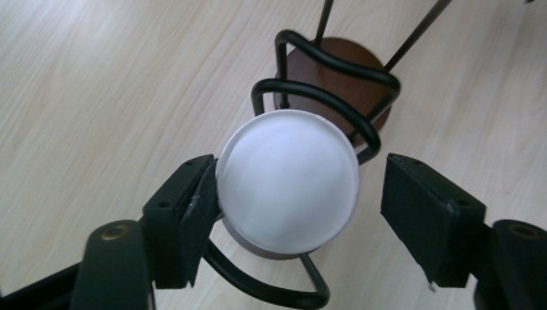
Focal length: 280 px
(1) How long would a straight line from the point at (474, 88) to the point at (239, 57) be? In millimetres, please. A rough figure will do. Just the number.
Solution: 224
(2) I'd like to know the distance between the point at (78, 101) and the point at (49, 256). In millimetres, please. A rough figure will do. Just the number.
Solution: 140
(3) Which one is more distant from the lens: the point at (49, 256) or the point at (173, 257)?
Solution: point at (49, 256)
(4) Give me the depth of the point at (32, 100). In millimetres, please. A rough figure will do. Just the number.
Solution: 263
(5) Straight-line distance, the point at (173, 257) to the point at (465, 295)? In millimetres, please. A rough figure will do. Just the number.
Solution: 260
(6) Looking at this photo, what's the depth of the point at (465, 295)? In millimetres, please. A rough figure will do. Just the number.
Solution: 230
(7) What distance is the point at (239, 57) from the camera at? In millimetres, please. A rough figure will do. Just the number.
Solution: 269
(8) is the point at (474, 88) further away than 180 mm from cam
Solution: yes
